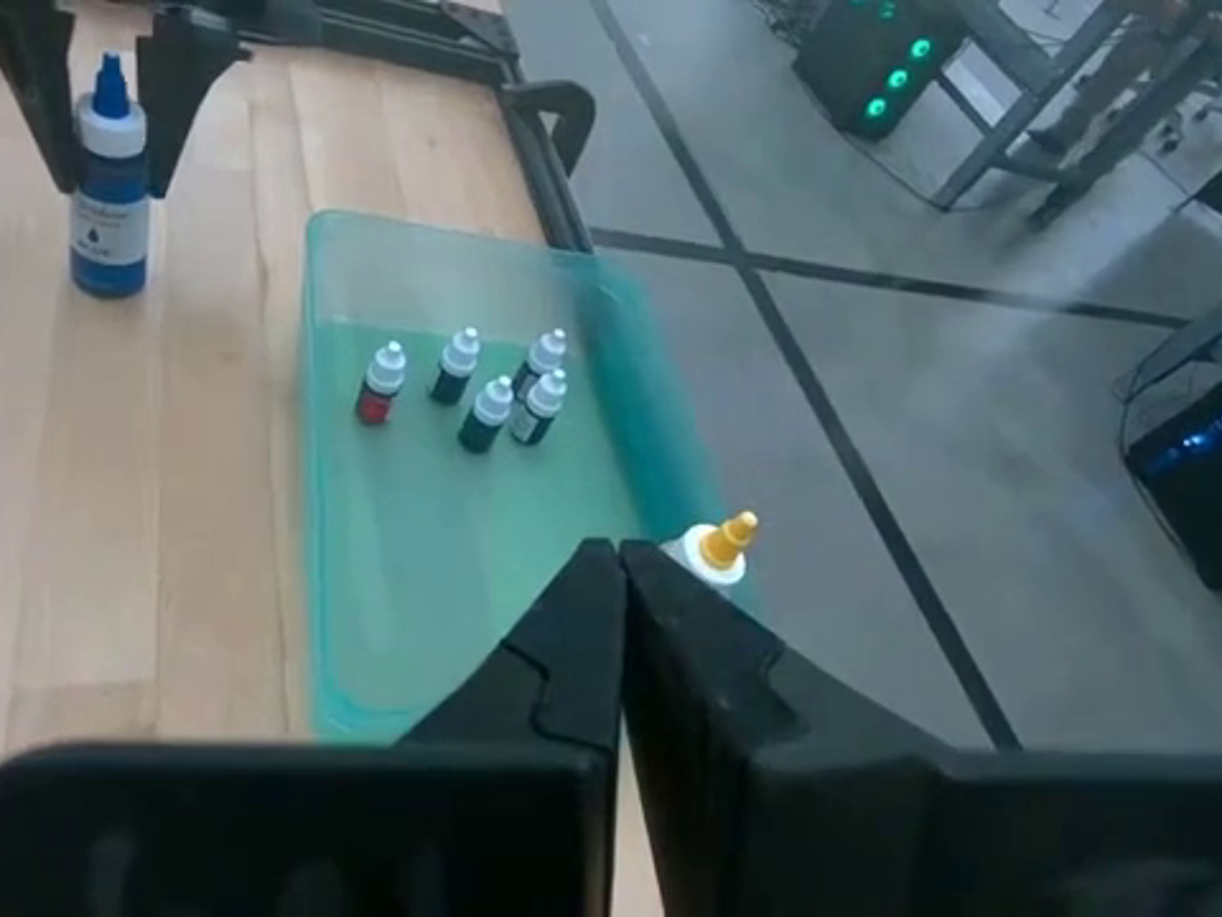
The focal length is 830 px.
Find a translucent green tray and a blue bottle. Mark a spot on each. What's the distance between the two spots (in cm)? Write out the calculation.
Translucent green tray: pixel (444, 526), depth ≈ 39.8 cm
Blue bottle: pixel (110, 194), depth ≈ 36.5 cm
Offset in the image plane ≈ 20.9 cm
Depth offset = 39.8 − 36.5 = 3.3 cm
Straight-line distance = √(offset in the image plane² + depth offset²) = √(20.9² + 3.3²) = 21.2 cm
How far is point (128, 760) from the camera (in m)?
0.036
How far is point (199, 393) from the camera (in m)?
0.392
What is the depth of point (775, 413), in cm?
203.7
